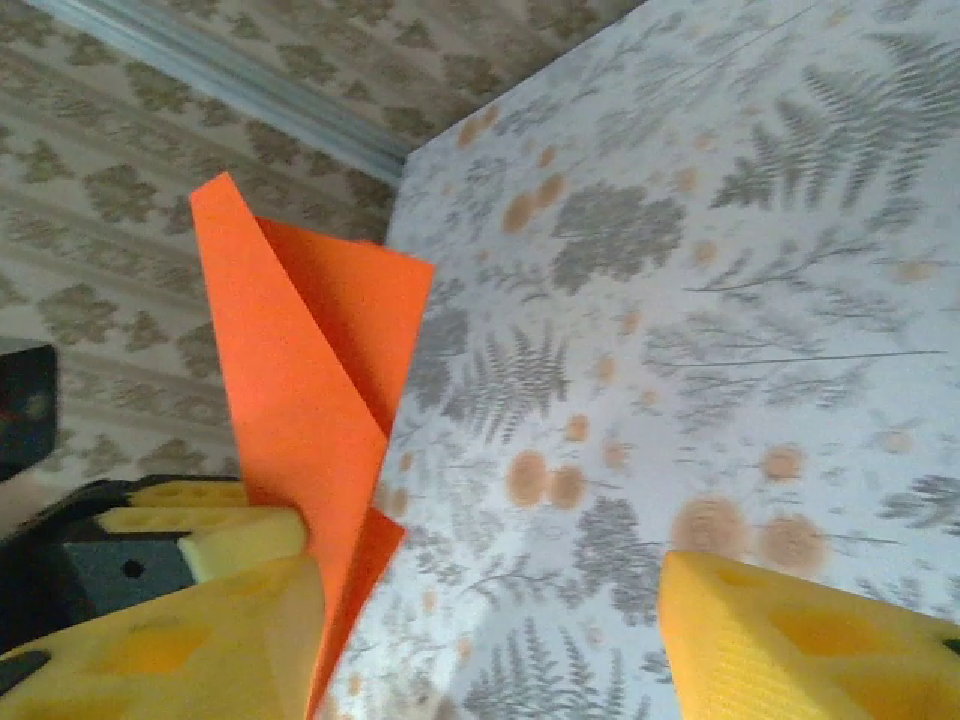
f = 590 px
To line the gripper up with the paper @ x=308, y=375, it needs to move 5.8 centimeters left.
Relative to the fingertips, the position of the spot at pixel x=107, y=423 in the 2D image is higher.
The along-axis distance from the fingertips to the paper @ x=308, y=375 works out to 10.3 centimeters.
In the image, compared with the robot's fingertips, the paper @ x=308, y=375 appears higher.
